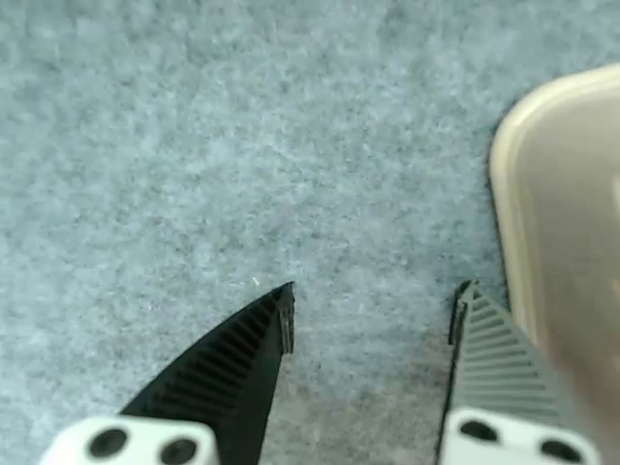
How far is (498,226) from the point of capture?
0.109 meters

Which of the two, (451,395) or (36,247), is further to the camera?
(36,247)

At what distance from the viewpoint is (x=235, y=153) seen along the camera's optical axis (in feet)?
0.346

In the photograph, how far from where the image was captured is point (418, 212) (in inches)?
4.29

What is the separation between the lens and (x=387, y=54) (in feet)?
0.317

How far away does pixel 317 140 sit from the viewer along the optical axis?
0.104 m

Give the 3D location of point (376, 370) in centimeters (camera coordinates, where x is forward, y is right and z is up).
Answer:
(12.6, 2.0, -4.1)

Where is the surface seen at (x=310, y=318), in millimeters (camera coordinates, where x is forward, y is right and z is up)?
(121, 1, -25)

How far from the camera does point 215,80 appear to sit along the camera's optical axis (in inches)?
3.93

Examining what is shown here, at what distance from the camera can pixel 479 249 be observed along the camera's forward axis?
0.112m

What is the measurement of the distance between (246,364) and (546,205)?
78 millimetres

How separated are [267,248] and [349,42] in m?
0.053

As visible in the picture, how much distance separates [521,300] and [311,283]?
0.176 ft

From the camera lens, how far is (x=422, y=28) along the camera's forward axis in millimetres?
94

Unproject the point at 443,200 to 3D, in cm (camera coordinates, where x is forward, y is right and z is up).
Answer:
(10.8, 3.4, 0.7)

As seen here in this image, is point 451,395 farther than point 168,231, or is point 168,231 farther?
point 168,231

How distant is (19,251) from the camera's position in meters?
0.117

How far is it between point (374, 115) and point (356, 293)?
4.7 centimetres

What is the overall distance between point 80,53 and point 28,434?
11.8 cm
